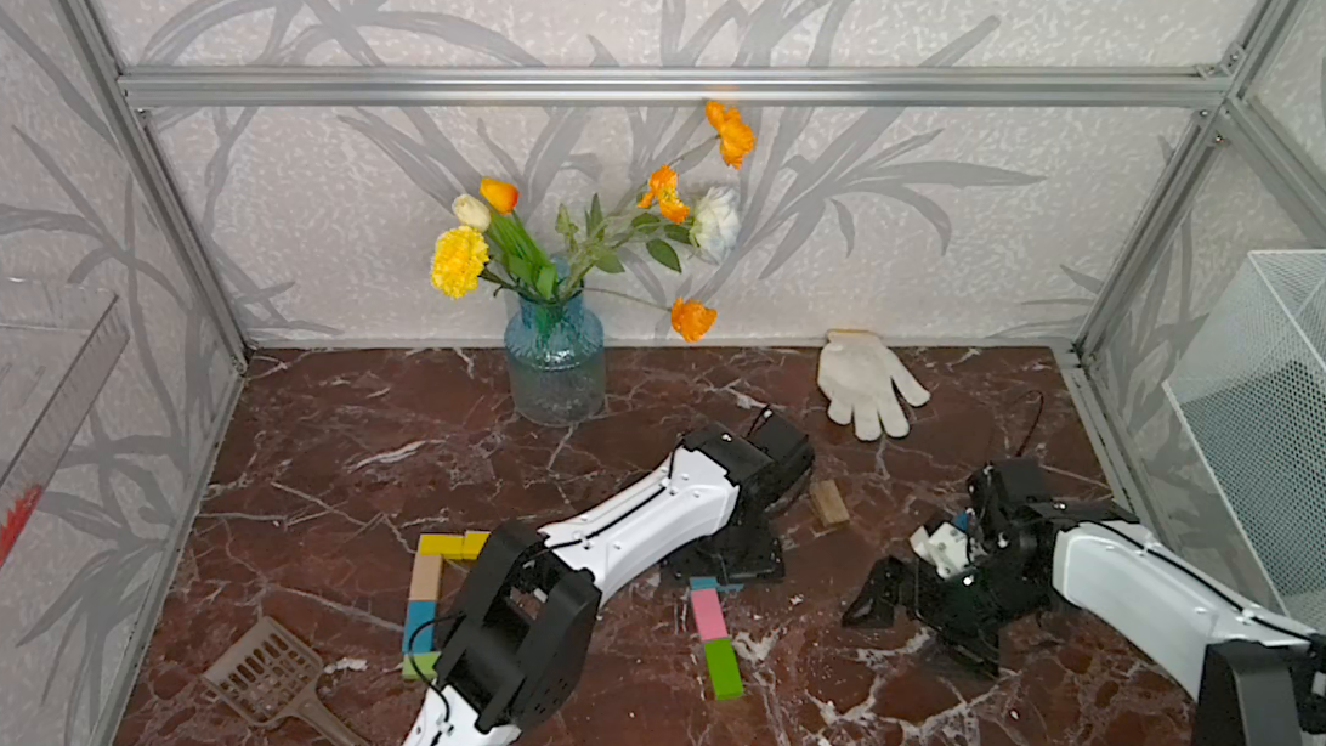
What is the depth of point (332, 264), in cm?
116.9
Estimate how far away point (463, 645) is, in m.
0.64
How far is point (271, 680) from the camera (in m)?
0.93
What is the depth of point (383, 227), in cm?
112.7
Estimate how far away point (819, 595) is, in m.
1.00
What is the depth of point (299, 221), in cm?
112.0
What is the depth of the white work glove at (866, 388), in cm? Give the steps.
Endpoints: (825, 342), (906, 434)
Real span ≈ 16.9 cm
Span in the image = sqrt((906 - 825)^2 + (434 - 342)^2) = 123 px
Focal length ≈ 890 px
Distance from the camera = focal length * real span / span in the image = 890 * 16.9 / 123 = 122.3 cm
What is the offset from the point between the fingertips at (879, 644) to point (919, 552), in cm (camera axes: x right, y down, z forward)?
4.0, -9.2, -0.1
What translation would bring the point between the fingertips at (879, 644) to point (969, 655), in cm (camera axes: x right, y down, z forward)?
5.8, -1.0, -8.1
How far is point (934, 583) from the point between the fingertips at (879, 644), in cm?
10.4
